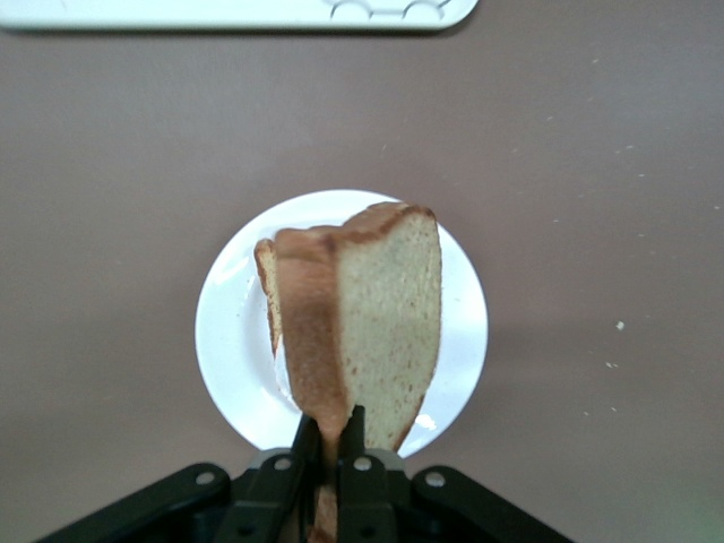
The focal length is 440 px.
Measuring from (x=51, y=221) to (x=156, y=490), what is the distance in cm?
32.2

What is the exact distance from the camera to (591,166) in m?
0.366

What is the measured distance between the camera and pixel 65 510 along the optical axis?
0.379 m

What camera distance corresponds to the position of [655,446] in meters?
0.406

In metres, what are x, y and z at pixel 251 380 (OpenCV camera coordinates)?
(-0.092, 0.087, 0.356)

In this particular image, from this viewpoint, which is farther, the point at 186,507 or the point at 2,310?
the point at 2,310

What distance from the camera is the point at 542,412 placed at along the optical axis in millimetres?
393

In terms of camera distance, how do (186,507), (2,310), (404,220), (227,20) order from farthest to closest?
(2,310) > (227,20) > (404,220) > (186,507)

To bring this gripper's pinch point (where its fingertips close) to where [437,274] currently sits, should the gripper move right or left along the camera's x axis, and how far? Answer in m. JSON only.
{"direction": "right", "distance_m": 0.047}

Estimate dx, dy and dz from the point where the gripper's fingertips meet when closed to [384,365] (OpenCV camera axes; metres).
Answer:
(0.019, -0.022, 0.014)

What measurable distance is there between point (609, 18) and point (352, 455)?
39.8 cm

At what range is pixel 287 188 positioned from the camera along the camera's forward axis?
35.1cm

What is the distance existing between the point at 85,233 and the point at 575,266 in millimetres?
406

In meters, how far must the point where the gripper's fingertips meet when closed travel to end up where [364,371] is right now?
0.025

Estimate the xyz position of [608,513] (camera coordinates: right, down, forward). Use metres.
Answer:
(0.231, 0.228, 0.412)

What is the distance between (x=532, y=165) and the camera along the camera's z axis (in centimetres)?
36.2

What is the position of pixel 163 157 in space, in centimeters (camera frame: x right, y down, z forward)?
(-15.8, -9.1, 34.1)

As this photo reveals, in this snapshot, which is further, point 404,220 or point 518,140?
point 518,140

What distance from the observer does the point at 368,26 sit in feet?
1.102

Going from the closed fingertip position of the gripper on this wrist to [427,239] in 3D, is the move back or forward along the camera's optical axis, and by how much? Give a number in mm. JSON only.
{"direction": "forward", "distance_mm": 40}

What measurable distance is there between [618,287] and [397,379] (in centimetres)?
28.5

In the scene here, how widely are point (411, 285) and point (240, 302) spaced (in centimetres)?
19.0

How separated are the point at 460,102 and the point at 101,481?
442 millimetres

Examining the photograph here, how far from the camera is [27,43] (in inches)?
12.78

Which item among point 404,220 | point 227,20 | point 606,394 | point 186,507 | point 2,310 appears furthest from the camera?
point 606,394

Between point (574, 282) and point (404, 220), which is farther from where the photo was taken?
point (574, 282)

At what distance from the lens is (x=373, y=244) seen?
0.542ft
